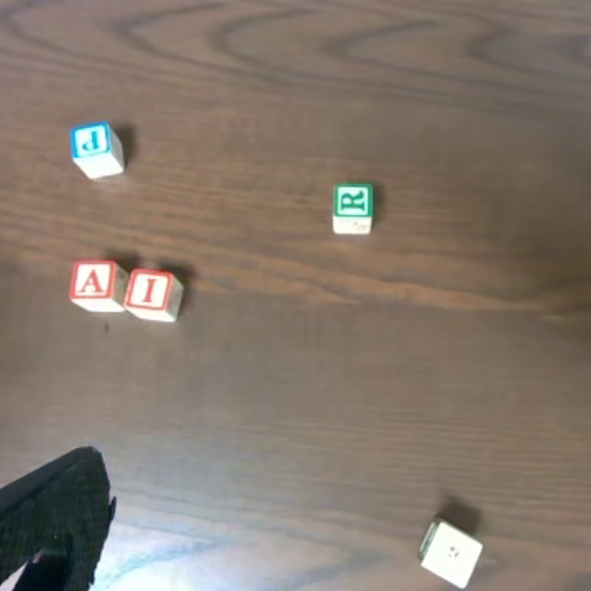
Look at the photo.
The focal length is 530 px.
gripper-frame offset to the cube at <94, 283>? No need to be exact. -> 20 cm left / 8 cm down / 28 cm forward
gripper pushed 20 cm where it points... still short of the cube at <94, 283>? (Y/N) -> Y
